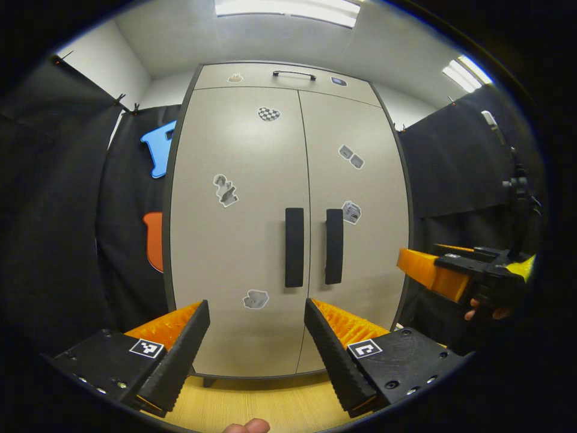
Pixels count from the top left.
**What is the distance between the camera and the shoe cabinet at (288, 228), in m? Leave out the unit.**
0.294

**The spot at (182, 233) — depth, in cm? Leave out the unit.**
28.4

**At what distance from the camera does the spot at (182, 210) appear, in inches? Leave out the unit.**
11.3

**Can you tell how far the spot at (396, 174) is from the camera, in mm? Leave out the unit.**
382

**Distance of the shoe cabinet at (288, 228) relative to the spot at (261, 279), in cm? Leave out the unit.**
11.2

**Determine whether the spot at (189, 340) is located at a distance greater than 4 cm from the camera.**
Yep

